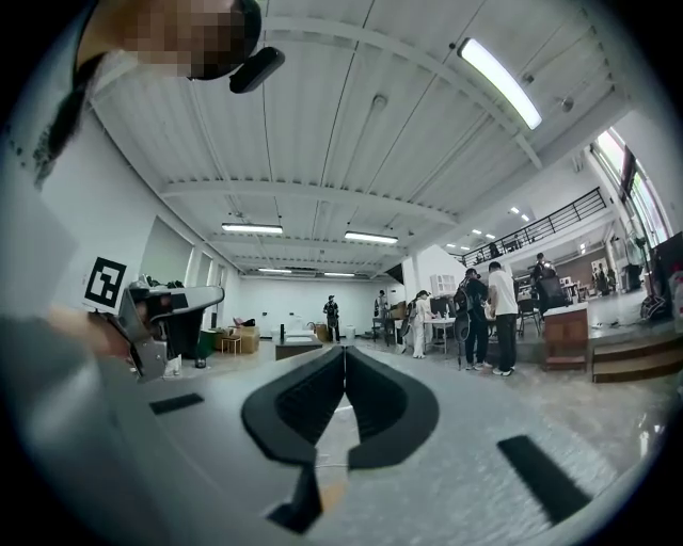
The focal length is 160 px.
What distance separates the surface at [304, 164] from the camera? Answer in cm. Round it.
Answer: 187cm from the camera.
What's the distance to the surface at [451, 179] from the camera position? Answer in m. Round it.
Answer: Approximately 2.01m.
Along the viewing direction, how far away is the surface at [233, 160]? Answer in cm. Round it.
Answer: Somewhere near 163cm.
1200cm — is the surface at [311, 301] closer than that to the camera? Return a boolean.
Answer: true
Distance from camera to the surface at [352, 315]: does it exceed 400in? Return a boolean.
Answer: false
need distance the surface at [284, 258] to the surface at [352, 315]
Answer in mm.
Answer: Estimated: 2998mm.
